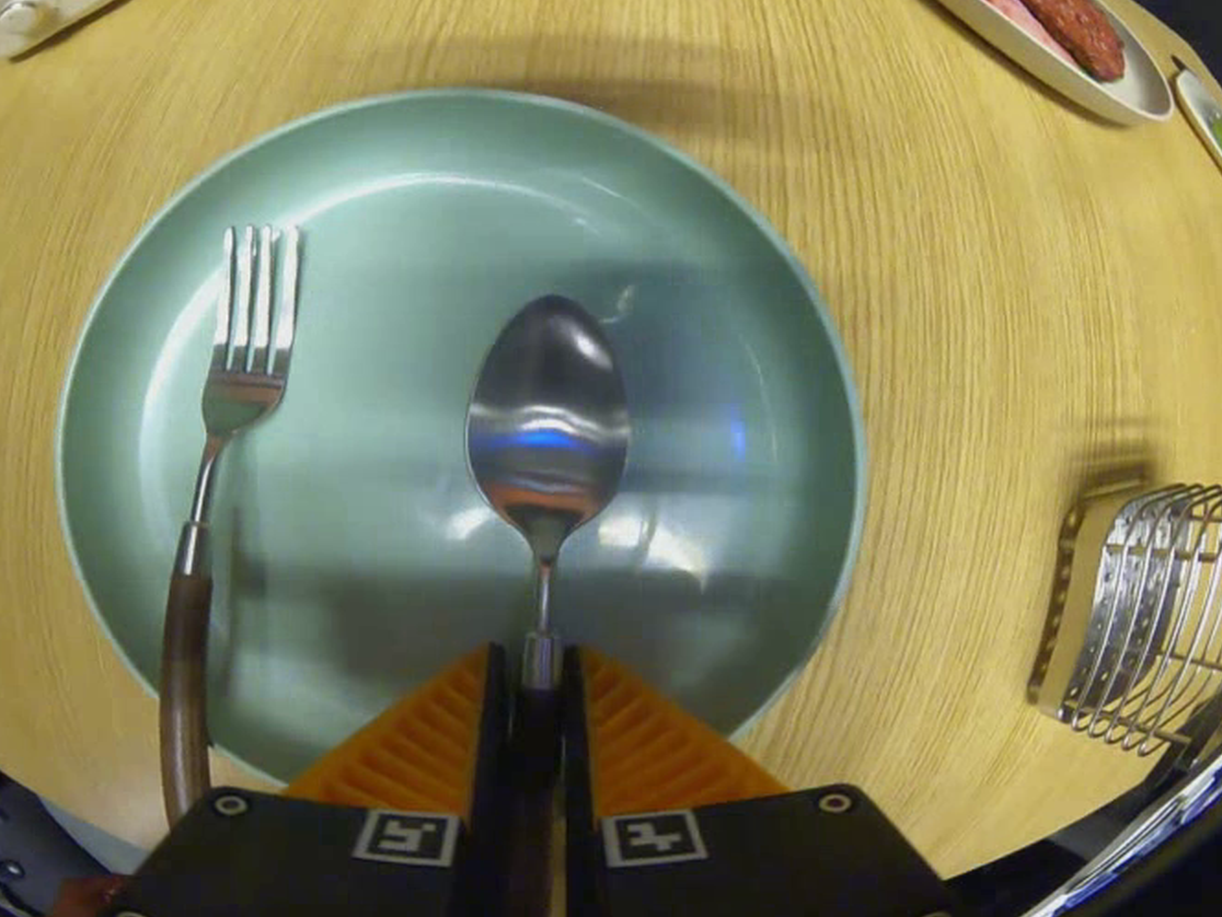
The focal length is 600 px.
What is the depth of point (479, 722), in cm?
10.3
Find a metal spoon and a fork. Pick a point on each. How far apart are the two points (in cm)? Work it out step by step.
Metal spoon: pixel (545, 413), depth ~ 14.3 cm
Fork: pixel (258, 293), depth ~ 15.8 cm
Offset across the image ~ 9.2 cm
Depth offset = 15.8 - 14.3 = 1.5 cm
Distance = sqrt(offset across the image**2 + depth offset**2) = sqrt(9.2**2 + 1.5**2) = 9.3 cm
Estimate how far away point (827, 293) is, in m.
0.164
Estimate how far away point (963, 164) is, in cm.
16.6
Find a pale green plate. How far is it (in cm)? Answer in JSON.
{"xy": [472, 197], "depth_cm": 15.8}
